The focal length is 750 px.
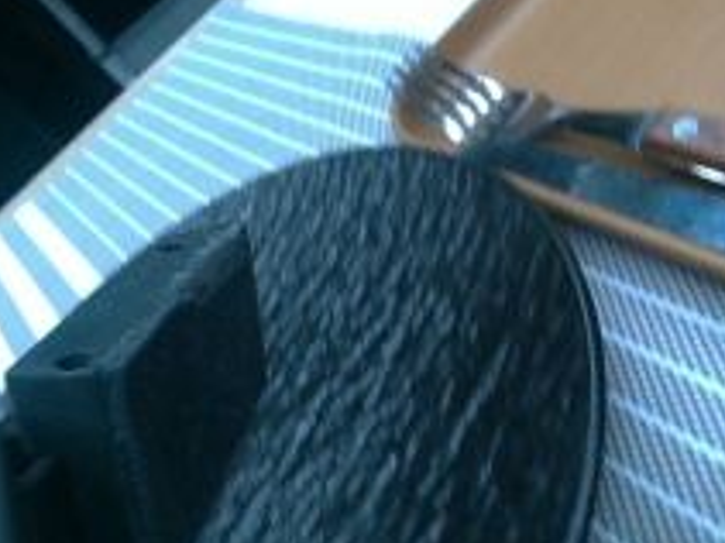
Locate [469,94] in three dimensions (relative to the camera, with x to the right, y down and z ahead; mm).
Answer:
(35, -57, 242)

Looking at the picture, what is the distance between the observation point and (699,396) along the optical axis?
0.145 metres

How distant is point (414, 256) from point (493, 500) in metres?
0.076

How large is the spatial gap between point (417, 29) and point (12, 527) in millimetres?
275

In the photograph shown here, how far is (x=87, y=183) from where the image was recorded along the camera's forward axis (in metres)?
0.388

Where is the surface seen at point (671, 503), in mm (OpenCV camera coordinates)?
(60, 45, 134)

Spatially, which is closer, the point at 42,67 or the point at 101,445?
the point at 101,445

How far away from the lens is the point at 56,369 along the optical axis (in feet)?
0.249

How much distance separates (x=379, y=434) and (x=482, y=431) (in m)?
0.030

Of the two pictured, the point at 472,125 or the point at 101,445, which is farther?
the point at 472,125

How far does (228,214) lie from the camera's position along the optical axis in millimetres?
255

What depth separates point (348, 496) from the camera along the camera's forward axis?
0.169m

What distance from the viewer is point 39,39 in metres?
1.568

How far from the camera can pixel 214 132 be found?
34.8 cm

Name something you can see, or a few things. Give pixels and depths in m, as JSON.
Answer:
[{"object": "fork tines", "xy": [462, 94], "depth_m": 0.243}]

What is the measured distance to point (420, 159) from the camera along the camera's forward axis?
0.694ft

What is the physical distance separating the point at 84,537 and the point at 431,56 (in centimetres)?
21.4
